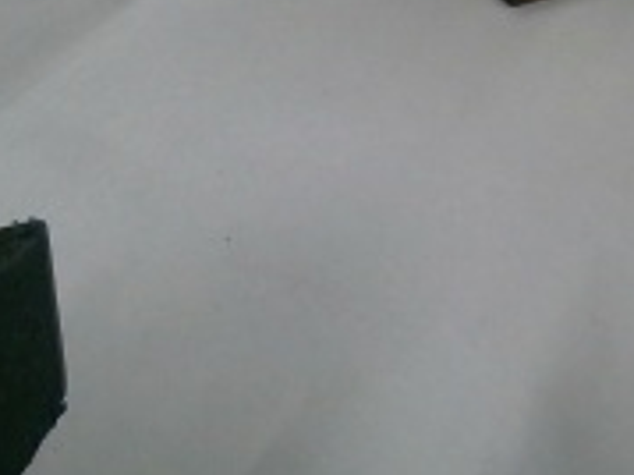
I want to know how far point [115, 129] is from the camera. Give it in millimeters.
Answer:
about 182 mm
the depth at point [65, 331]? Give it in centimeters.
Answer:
about 14.9 cm
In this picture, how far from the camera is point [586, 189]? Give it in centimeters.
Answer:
about 17.6 cm
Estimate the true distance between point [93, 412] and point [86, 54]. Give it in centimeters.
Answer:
about 9.9 cm
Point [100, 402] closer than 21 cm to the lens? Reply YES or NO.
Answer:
YES
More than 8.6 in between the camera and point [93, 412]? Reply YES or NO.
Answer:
NO
